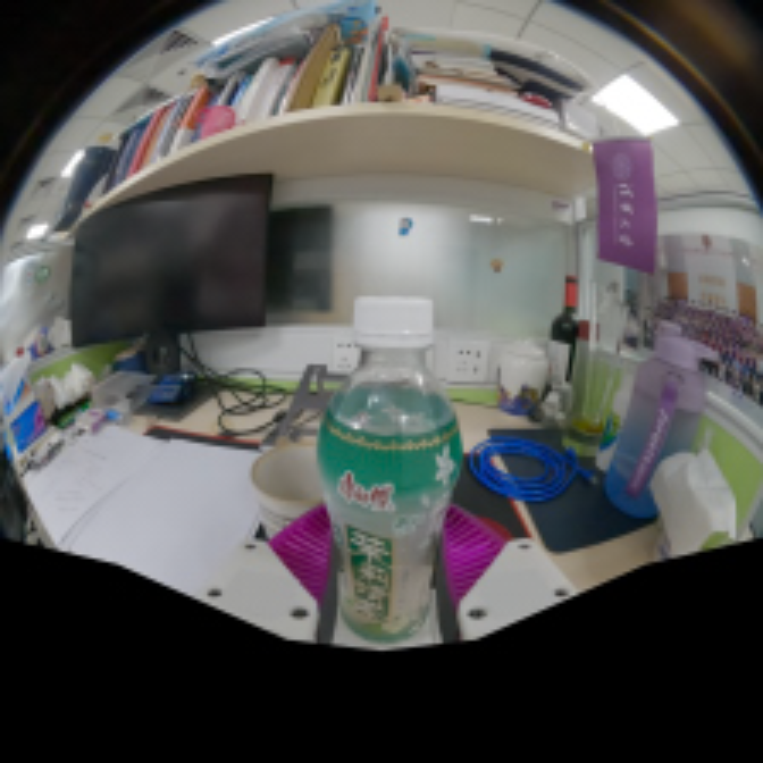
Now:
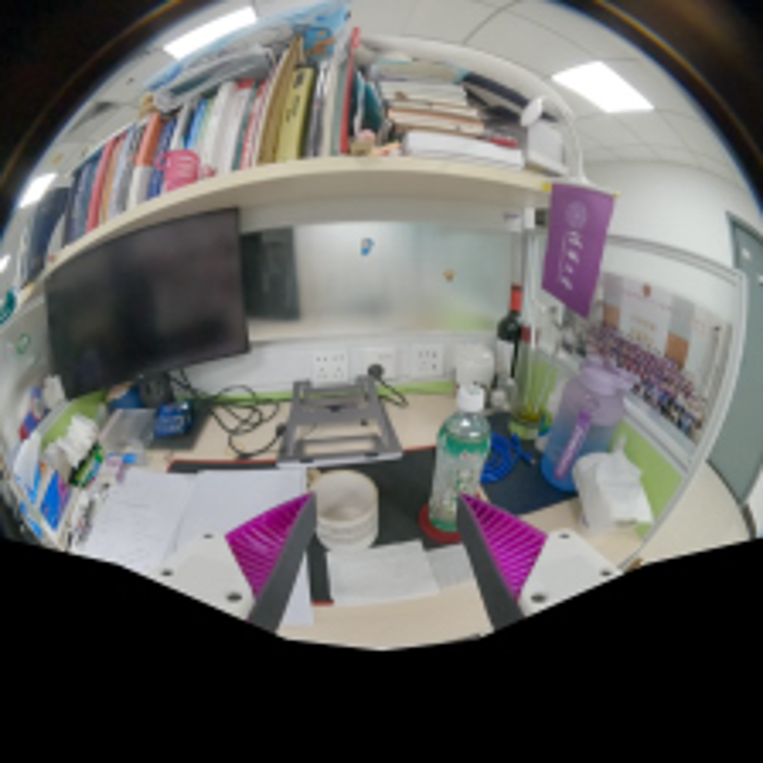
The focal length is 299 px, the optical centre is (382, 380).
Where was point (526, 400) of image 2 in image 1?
[584, 409]
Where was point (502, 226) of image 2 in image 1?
[552, 216]
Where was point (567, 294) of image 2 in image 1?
[627, 253]
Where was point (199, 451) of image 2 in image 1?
[185, 423]
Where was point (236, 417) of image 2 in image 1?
[238, 399]
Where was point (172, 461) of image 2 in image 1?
[153, 426]
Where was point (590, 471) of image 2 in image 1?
[678, 475]
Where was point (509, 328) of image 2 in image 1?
[564, 327]
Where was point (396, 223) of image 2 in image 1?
[439, 204]
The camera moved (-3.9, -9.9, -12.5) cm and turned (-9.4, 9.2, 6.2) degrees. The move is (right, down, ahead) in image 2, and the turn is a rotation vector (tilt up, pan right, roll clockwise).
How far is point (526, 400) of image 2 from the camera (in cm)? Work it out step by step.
In image 1: (584, 409)
Lens distortion: too large to triangulate
Estimated depth: about 56.5 cm
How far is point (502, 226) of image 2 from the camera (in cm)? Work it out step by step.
In image 1: (552, 216)
Lens distortion: too large to triangulate
Estimated depth: about 59.5 cm
